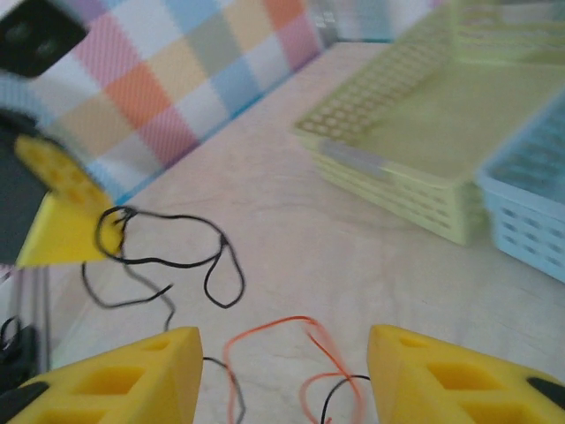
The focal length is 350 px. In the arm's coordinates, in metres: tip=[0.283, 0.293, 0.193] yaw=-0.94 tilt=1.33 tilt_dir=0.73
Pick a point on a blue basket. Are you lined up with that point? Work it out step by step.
Blue basket: at (513, 170)
Where the gripper would land, going straight down: below the image
Error right in the image ≈ 0.133 m
Error up in the image ≈ 0.158 m
Image right, in the arm's axes = (cos(yaw), sin(yaw)) = (cos(-0.94), sin(-0.94)) = (0.590, -0.808)
Image up, in the arm's axes = (-sin(yaw), cos(yaw)) = (0.808, 0.590)
Move = error right × image right + error up × image up = 0.133 × (0.590, -0.808) + 0.158 × (0.808, 0.590) = (0.206, -0.014) m
Target = tip + move = (0.283, 0.293) + (0.206, -0.014) = (0.489, 0.279) m
Length of the move = √(0.206² + (-0.014)²) = 0.206 m
Lined up (within 0.02 m)? 0.206 ≥ 0.02, so no
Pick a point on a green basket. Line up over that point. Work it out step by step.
Green basket: at (403, 134)
Where the gripper would land, going straight down: below the image
Error right in the image ≈ 0.092 m
Error up in the image ≈ 0.331 m
Image right, in the arm's axes = (cos(yaw), sin(yaw)) = (cos(-0.94), sin(-0.94)) = (0.590, -0.808)
Image up, in the arm's axes = (-sin(yaw), cos(yaw)) = (0.808, 0.590)
Move = error right × image right + error up × image up = 0.092 × (0.590, -0.808) + 0.331 × (0.808, 0.590) = (0.322, 0.121) m
Target = tip + move = (0.283, 0.293) + (0.322, 0.121) = (0.605, 0.414) m
Length of the move = √(0.322² + 0.121²) = 0.344 m
Already lined up (within 0.02 m)? 0.344 ≥ 0.02, so no
